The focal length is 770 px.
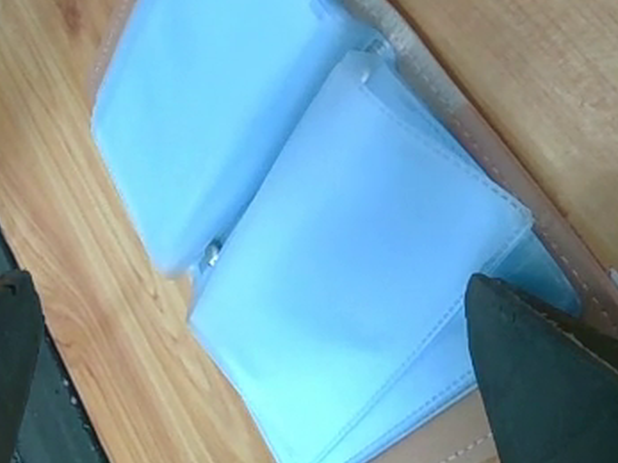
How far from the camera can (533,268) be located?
0.14 m

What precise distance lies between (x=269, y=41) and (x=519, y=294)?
80 mm

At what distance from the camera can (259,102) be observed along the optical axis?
6.96 inches

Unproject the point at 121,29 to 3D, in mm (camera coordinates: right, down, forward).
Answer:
(-57, -61, 226)

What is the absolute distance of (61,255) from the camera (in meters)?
0.29

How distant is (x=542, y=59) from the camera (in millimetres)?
141

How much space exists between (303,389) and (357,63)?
7.8cm

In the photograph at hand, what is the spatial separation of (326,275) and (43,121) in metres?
0.16

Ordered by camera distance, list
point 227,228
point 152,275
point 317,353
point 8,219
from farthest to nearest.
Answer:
point 8,219
point 152,275
point 227,228
point 317,353

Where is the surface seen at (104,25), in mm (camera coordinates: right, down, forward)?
(-66, -67, 241)

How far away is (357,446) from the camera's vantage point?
0.18m

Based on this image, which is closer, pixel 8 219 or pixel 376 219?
pixel 376 219

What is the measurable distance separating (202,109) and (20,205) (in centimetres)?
15.1

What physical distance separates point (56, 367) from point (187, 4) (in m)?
0.18

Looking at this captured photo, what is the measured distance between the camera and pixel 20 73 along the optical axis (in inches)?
11.38

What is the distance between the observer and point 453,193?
151 millimetres

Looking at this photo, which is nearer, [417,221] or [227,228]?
[417,221]

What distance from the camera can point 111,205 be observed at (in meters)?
0.26

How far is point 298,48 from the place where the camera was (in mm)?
165

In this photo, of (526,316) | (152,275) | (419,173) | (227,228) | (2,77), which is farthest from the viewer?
(2,77)

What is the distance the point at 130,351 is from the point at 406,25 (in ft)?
0.52

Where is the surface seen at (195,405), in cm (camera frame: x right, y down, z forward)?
(-3.7, 5.5, 24.4)

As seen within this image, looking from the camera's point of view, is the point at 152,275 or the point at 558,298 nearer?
the point at 558,298
